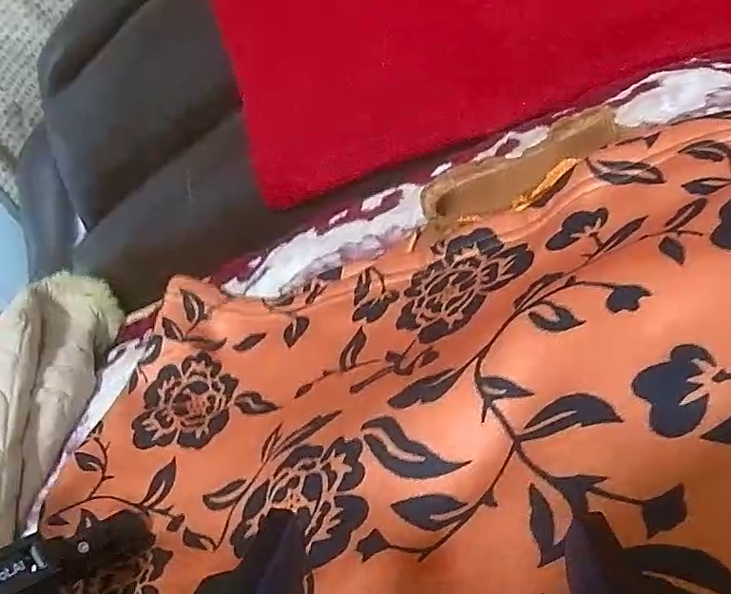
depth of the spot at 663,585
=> 7.8cm
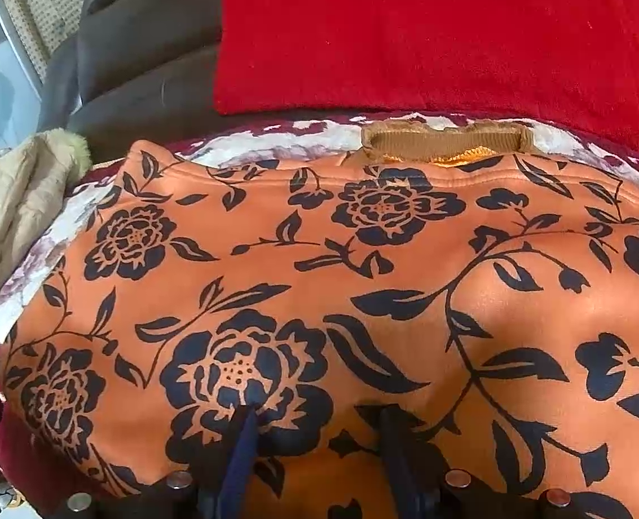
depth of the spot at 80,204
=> 42.9cm
